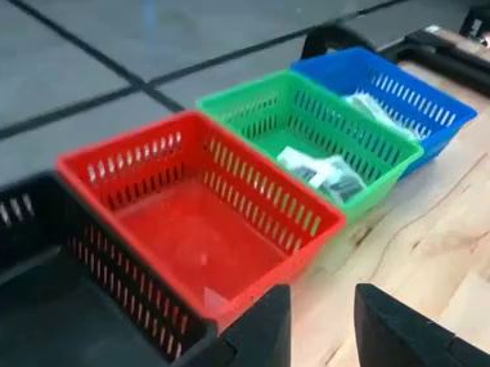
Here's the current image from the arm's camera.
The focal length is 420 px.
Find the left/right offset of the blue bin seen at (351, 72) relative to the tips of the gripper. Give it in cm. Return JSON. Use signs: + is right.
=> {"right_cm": 5.9}
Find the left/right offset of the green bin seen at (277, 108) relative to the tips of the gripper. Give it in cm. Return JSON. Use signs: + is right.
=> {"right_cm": -2.1}
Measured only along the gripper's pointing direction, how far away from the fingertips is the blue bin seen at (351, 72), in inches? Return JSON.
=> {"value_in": 15.5}
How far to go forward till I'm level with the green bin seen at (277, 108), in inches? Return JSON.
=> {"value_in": 12.4}
